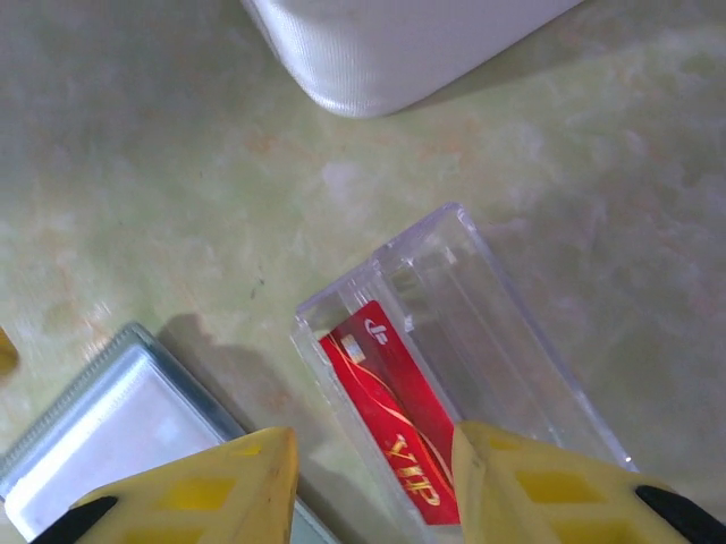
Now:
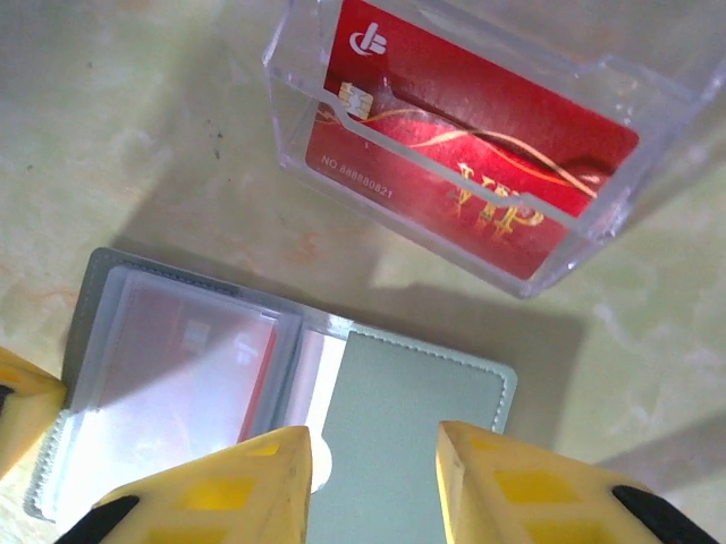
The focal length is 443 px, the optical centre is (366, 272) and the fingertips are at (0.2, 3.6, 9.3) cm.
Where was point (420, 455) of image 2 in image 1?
out of view
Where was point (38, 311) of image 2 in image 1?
[72, 329]
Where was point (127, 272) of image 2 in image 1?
[143, 355]
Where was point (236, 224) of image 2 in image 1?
[238, 355]
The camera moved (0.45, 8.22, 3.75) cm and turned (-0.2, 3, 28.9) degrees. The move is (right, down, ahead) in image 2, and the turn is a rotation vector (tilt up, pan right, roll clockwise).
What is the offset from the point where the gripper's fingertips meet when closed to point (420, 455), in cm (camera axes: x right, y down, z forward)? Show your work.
Match in image 1: out of view, so can't triangulate
Depth by eye ≈ 14.8 cm
Right of the camera = (x − centre x) × depth ÷ focal length = (420 − 366) × 14.8 ÷ 443 = 1.8 cm
Down from the camera = (y − centre y) × depth ÷ focal length = (455 − 272) × 14.8 ÷ 443 = 6.1 cm
Offset = (right, down, depth) − fingertips = (1.8, 6.1, 14.8) − (0.2, 3.6, 9.3) = (1.6, 2.5, 5.5) cm
Between the fingers? no
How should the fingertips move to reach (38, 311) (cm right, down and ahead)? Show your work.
Match in image 1: (72, 329)
Lens distortion: small
Corrected for the turn = (72, 329) rotated by (0.2, -3, -28.9) degrees = (106, 475)
Parallax in y = 475 − 311 = 164 px
Pixels from centre = 475 − 272 = 203 px
Depth = (focal length × move down − pixels from centre × move ahead) ÷ parallax = (443 × 8.22 − 203 × 3.75) ÷ 164 = (3641.46 − 761.25) ÷ 164 = 2880.21 ÷ 164 = 17.6 cm
Right of the camera ≈ -13.2 cm
Down from the camera ≈ 1.5 cm
Offset = (right, down, depth) − fingertips = (-13.2, 1.5, 17.6) − (0.2, 3.6, 9.3) = (-13.4, -2.1, 8.3) cm
Between the fingers? no
